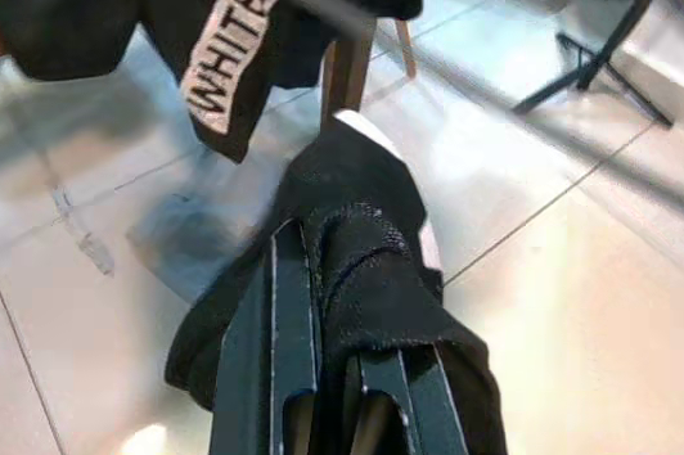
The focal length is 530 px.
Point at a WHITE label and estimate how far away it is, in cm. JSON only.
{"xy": [229, 43], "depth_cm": 48.4}
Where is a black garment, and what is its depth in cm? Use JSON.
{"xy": [369, 298], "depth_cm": 7.6}
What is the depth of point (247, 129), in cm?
53.6
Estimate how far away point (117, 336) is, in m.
0.86
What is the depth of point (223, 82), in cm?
50.1
